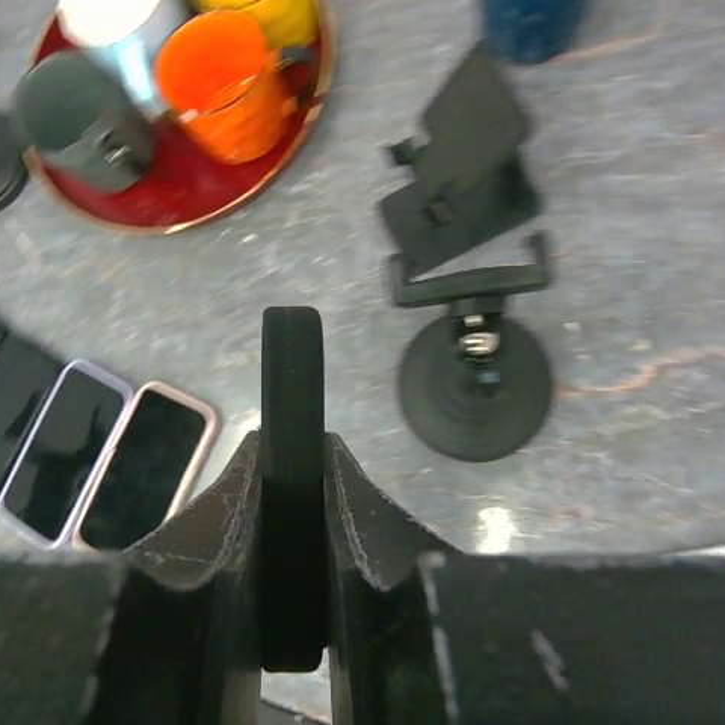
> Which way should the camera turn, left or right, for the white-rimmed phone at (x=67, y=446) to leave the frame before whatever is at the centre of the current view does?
Right
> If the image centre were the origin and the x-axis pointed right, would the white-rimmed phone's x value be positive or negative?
Negative
